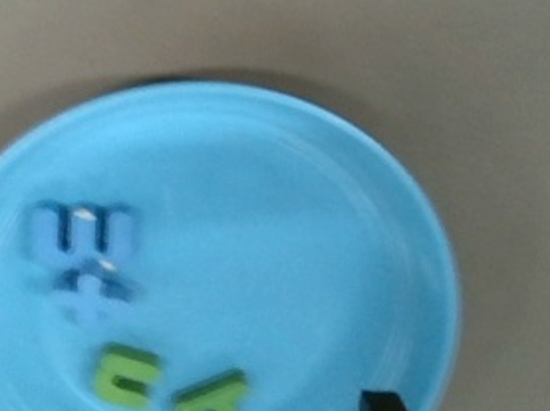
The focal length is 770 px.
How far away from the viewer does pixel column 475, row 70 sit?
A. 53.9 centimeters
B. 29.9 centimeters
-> B
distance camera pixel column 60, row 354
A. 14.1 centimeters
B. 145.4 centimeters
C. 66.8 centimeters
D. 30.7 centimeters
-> D
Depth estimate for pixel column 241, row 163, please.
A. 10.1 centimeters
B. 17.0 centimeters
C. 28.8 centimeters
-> C
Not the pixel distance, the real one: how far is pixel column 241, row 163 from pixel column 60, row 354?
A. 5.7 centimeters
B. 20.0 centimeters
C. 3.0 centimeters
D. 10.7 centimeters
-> D
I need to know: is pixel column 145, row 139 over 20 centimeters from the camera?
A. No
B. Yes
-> B
